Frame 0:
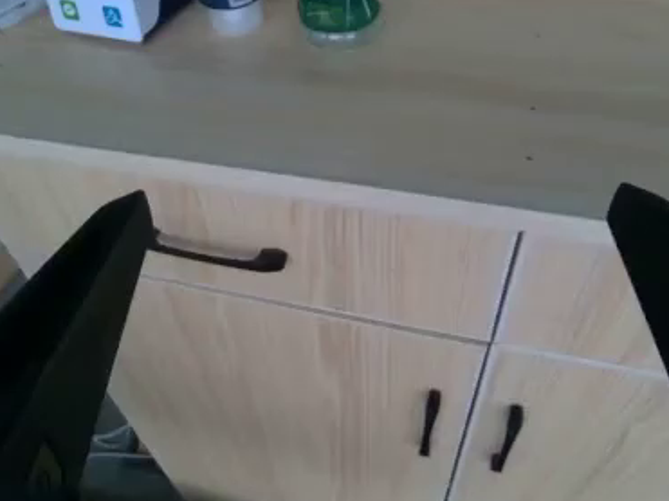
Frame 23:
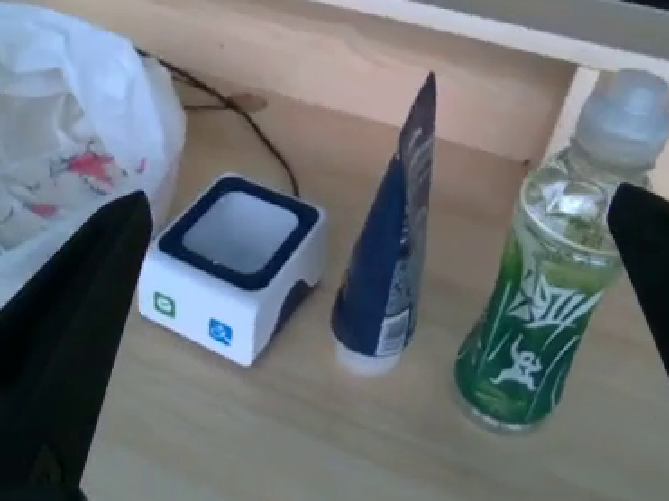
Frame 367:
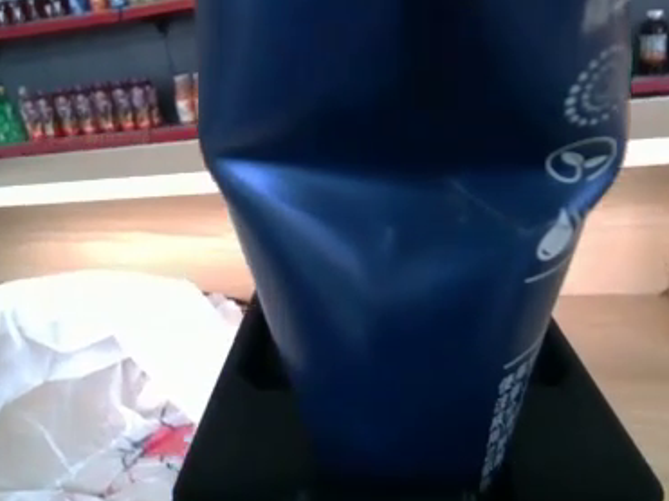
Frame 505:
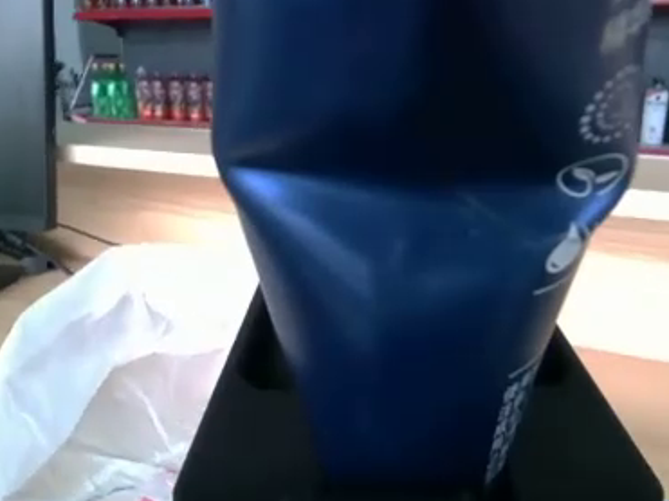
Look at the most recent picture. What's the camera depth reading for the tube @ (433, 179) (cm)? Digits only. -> 4.9
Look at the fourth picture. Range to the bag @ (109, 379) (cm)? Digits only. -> 44.8
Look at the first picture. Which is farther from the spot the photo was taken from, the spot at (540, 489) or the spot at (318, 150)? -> spot at (540, 489)
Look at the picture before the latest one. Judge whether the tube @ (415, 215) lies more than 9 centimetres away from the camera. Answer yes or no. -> No.
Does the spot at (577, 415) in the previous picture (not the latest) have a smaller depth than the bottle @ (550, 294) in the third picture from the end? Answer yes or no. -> Yes.
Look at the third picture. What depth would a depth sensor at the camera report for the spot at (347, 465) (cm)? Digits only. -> 6.7
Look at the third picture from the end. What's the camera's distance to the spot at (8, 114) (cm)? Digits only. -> 57.6
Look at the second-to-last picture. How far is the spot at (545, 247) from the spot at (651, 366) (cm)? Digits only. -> 45.2
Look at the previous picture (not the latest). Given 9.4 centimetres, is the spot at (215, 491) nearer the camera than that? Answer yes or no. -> Yes.
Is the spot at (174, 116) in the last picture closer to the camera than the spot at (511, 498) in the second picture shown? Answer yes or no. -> No.
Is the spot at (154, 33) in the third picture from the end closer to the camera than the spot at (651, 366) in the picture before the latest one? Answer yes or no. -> No.
